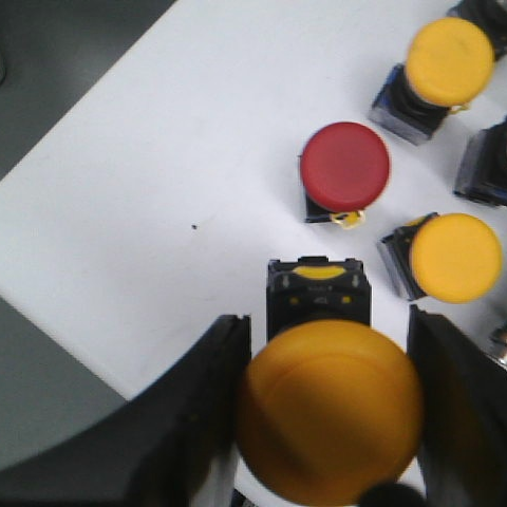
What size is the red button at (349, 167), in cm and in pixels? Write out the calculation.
Actual span: about 3.7 cm
Edge pixels: (300, 167), (389, 167)
Span in the image = 389 - 300 = 89 px
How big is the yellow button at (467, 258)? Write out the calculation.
Actual span: about 3.8 cm
Edge pixels: (410, 258), (501, 258)
Span in the image = 501 - 410 = 91 px
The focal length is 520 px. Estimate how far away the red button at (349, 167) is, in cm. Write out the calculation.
Depth = focal length * actual span / span in the image = 520 * 3.7 / 89 = 21.6 cm
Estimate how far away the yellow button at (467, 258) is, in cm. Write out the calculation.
Depth = focal length * actual span / span in the image = 520 * 3.8 / 91 = 21.7 cm
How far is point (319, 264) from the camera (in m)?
0.146
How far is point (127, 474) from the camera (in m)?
0.060
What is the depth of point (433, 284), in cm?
21.3
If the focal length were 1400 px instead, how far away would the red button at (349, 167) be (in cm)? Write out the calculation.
Depth = focal length * actual span / span in the image = 1400 * 3.7 / 89 = 58.2 cm
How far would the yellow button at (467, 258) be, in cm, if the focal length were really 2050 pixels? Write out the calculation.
Depth = focal length * actual span / span in the image = 2050 * 3.8 / 91 = 85.6 cm
